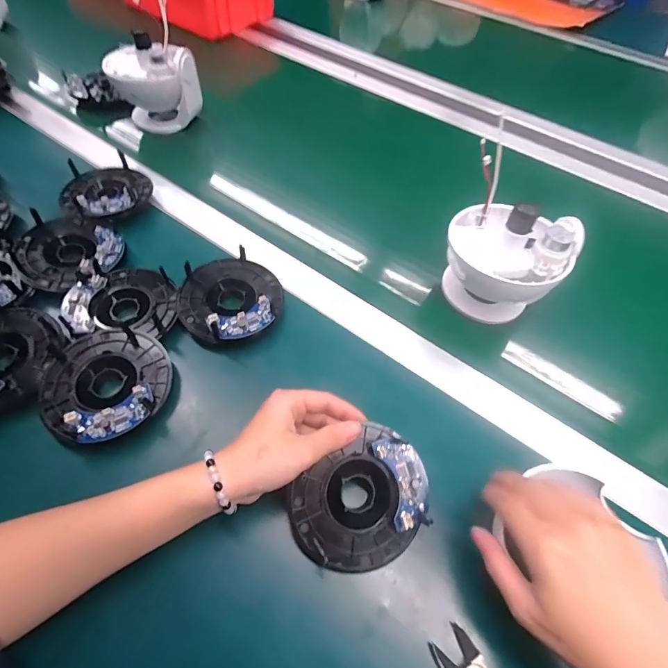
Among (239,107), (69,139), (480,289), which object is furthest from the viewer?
(239,107)

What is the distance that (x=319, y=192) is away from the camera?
3.325 ft

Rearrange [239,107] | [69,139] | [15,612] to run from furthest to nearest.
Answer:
[239,107] → [69,139] → [15,612]

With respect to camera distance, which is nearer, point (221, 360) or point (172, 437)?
point (172, 437)

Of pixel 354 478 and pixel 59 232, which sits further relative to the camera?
pixel 59 232

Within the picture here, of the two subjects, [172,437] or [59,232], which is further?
[59,232]

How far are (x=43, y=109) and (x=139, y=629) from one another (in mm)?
727

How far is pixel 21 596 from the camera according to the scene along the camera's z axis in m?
0.224

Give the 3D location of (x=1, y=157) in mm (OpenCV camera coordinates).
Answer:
(-419, -223, 489)

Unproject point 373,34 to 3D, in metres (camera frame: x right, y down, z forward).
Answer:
(0.102, -0.782, 1.012)

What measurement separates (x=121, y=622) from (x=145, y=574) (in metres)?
0.032

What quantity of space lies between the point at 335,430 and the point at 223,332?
0.145 m

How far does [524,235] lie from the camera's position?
1.219 ft

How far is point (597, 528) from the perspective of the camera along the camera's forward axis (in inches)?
8.67

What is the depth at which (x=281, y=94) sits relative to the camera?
0.854 meters

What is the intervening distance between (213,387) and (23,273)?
22.3 cm

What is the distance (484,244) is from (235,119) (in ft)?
2.294

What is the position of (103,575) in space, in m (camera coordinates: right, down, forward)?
(-0.151, 0.158, 0.253)

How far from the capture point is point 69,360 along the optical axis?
1.105ft

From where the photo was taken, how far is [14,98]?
59.9cm

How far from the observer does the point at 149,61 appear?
525mm

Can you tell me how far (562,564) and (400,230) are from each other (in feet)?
3.325

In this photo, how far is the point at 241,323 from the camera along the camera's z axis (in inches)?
14.45
